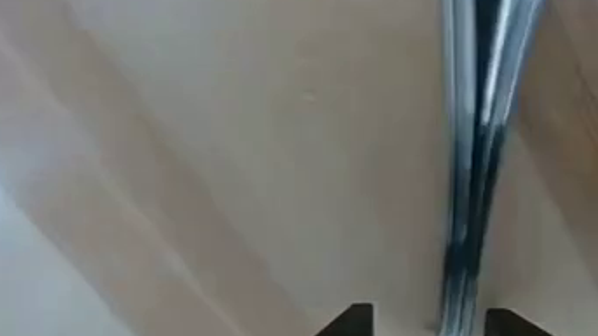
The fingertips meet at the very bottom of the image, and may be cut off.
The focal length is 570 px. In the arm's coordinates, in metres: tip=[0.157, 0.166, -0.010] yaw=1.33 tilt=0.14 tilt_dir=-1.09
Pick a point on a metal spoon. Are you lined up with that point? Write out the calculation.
Metal spoon: pixel (475, 126)
Where the gripper would land: (434, 316)
Error right in the image ≈ 0.005 m
Error up in the image ≈ 0.038 m
Image right, in the arm's axes = (cos(yaw), sin(yaw)) = (cos(1.33), sin(1.33)) = (0.238, 0.971)
Image up, in the arm's axes = (-sin(yaw), cos(yaw)) = (-0.971, 0.238)
Move = error right × image right + error up × image up = 0.005 × (0.238, 0.971) + 0.038 × (-0.971, 0.238) = (-0.036, 0.014) m
Target = tip + move = (0.157, 0.166) + (-0.036, 0.014) = (0.121, 0.180) m
Length of the move = √((-0.036)² + 0.014²) = 0.039 m
Lined up (within 0.02 m)? 0.039 ≥ 0.02, so no
